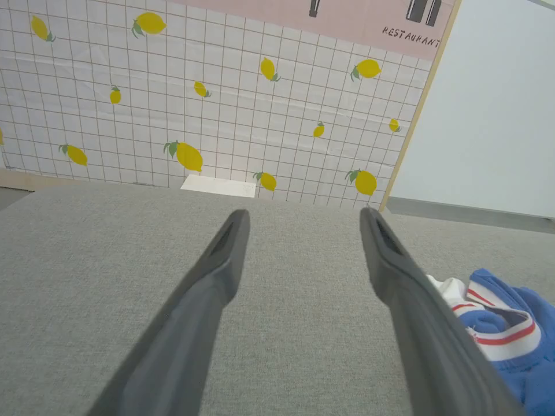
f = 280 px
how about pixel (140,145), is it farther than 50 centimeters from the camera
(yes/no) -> yes
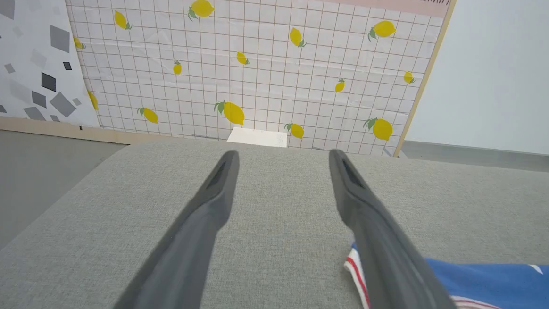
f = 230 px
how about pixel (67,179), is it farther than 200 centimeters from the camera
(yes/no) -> no
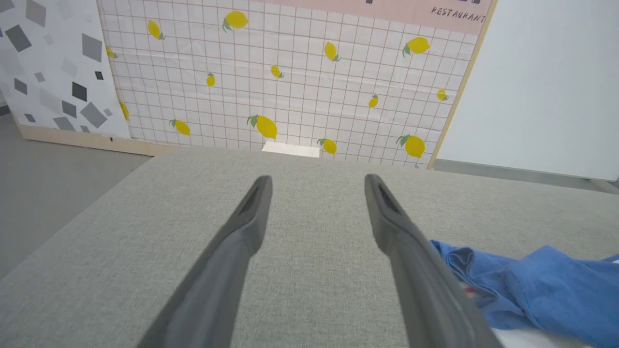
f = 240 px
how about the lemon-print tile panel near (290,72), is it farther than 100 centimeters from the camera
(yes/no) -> no
